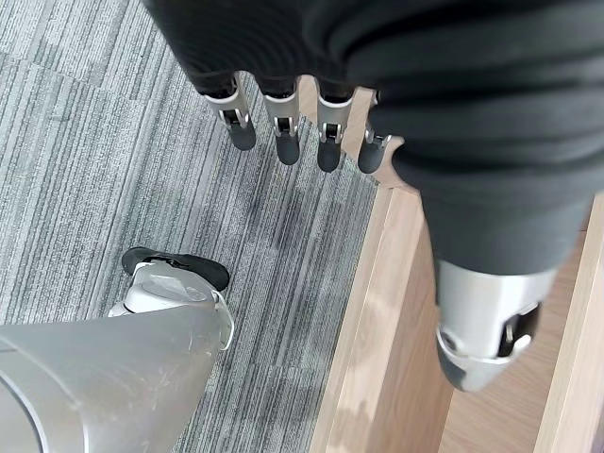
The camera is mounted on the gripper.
- How much distance separates the camera from the spot at pixel (x=25, y=261)?
(1) 23.2 cm
(2) 48.3 cm
- 2
- is the spot at pixel (x=167, y=239) closer than 84 cm to the camera
(1) No
(2) Yes
- 2
- For this image, determine the depth of the spot at pixel (x=226, y=158).
(1) 106.1 cm
(2) 17.4 cm
(3) 31.8 cm
(4) 58.1 cm
- 4
- Tell me if the spot at pixel (x=526, y=336) is farther away than the spot at pixel (x=101, y=235).
(1) Yes
(2) No
- 2
- Would you say the spot at pixel (x=273, y=75) is behind the spot at pixel (x=137, y=285), depth-wise, from the camera's view?
(1) No
(2) Yes
- 1
- How much is the distance from the spot at pixel (x=226, y=158) to the spot at pixel (x=526, y=336)?
(1) 27.1 cm
(2) 58.7 cm
- 2
